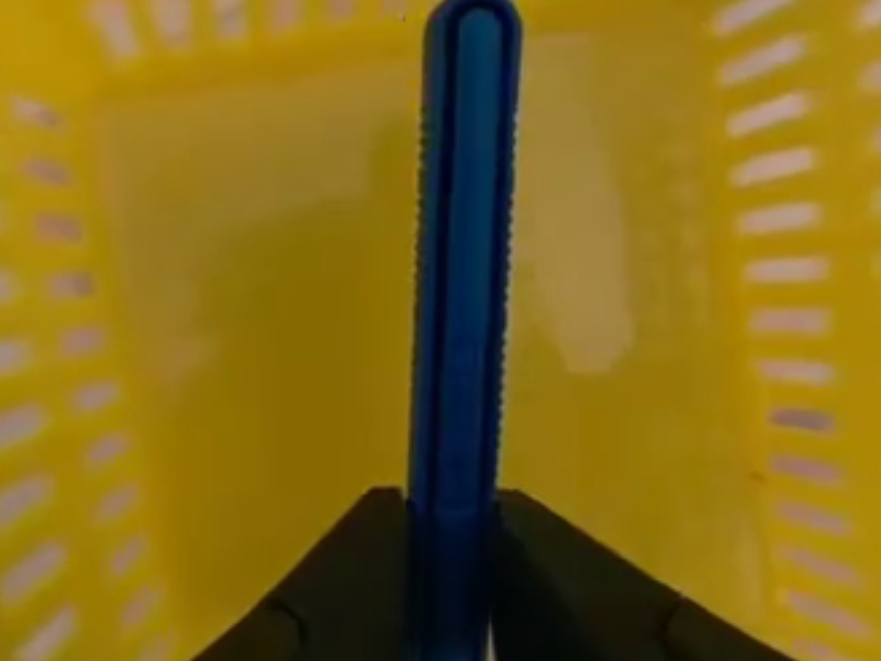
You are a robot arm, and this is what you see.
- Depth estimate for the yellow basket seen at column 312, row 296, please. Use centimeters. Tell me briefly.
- 12.6 cm.
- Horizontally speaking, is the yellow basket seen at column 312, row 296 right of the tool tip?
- No.
